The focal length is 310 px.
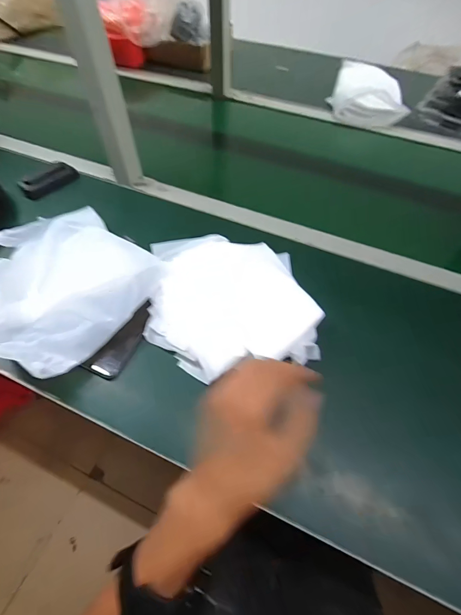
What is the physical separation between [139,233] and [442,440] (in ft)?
2.087

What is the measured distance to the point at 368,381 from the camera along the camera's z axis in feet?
1.904

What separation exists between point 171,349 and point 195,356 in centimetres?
4.1

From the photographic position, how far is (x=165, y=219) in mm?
602

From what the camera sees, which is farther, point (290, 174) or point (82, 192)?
point (290, 174)

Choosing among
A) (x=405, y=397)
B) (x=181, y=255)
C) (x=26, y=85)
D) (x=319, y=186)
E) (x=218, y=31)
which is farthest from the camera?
(x=26, y=85)

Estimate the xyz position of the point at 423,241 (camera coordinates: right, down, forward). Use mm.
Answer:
(460, -157, 733)

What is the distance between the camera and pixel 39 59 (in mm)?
1102

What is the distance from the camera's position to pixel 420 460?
519 millimetres

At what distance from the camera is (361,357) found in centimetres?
58.2

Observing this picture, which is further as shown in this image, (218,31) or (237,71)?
(237,71)

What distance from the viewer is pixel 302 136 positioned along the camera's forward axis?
905 millimetres

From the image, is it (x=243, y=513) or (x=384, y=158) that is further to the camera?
(x=384, y=158)

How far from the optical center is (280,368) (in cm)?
27.7

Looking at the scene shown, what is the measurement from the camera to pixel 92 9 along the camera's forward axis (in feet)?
1.368

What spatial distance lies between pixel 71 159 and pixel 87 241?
32.3 cm

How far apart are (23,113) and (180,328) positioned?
143.9cm

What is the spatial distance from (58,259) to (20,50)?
3.655 feet

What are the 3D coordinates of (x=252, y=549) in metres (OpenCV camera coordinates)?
(0.032, 0.348, 0.440)

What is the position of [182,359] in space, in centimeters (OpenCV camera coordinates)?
(-6.4, 6.9, 40.9)

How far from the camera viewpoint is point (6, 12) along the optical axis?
1040 mm

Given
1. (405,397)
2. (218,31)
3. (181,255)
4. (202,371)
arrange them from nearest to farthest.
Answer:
(202,371) < (181,255) < (405,397) < (218,31)

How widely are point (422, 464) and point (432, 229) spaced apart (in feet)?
1.625
